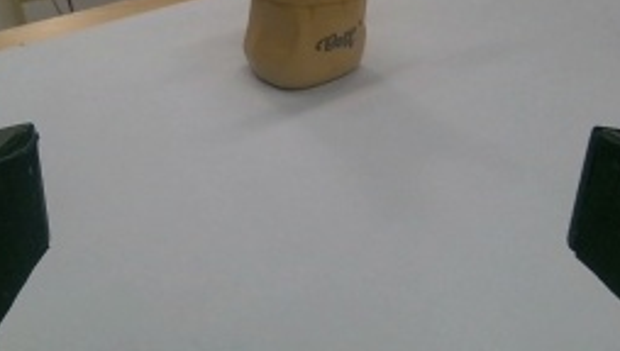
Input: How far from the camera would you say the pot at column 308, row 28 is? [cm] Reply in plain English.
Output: The camera is 32.7 cm from the pot at column 308, row 28.
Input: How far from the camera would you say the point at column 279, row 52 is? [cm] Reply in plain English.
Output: The camera is 33.7 cm from the point at column 279, row 52.
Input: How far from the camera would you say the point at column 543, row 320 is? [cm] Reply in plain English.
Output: The camera is 22.2 cm from the point at column 543, row 320.
